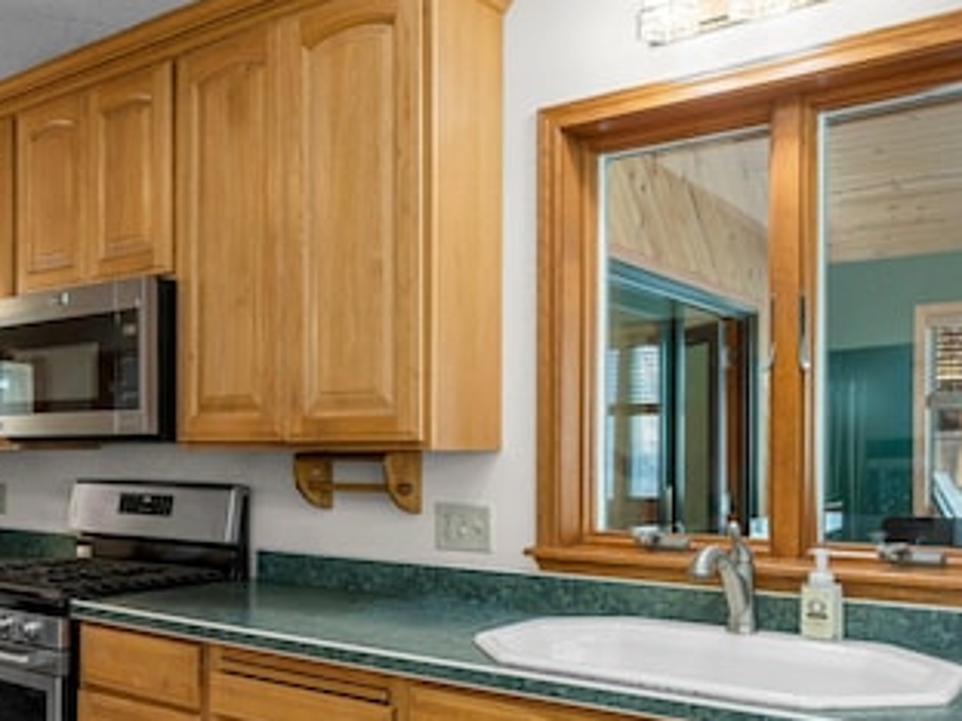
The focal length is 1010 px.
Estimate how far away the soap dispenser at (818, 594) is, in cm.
189.0
